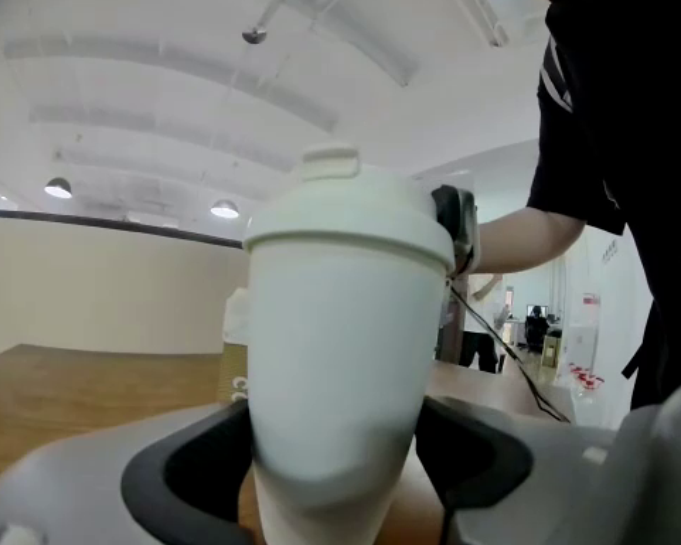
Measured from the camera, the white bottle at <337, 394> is 5.1 centimetres away.
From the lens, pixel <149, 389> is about 21.3 centimetres away.
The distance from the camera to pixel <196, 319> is 42.6 centimetres.
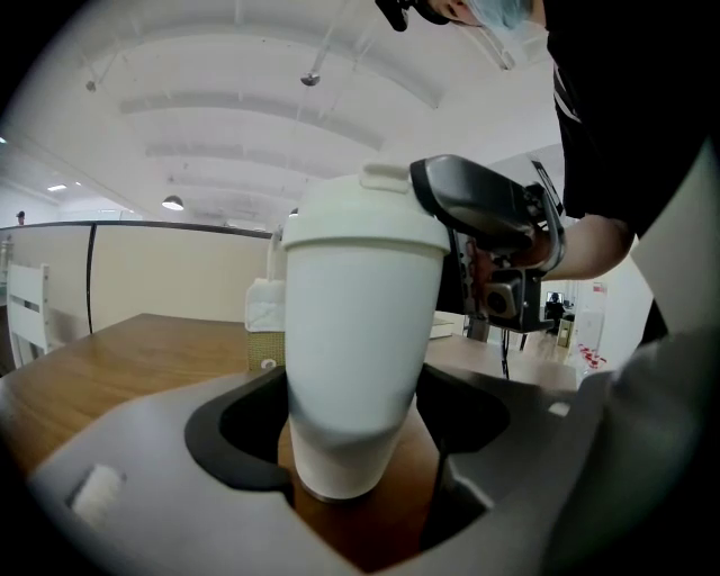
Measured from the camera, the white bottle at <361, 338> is 5.4 centimetres away.
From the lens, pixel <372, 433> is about 6.2 centimetres away.
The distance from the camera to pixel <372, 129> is 251.1 centimetres.
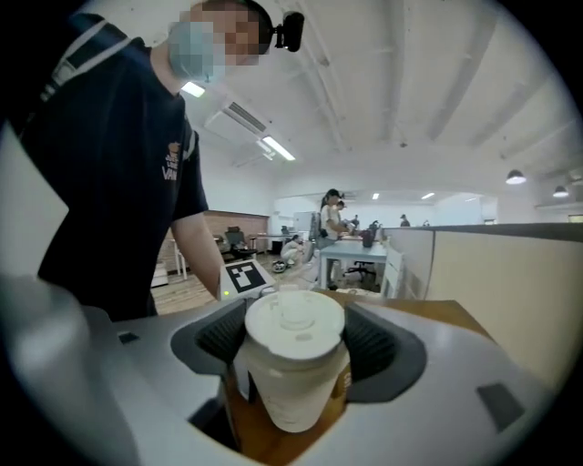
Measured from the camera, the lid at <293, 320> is 8.5 centimetres away.
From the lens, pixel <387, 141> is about 298.6 centimetres away.
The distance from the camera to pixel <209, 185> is 300.4 centimetres.
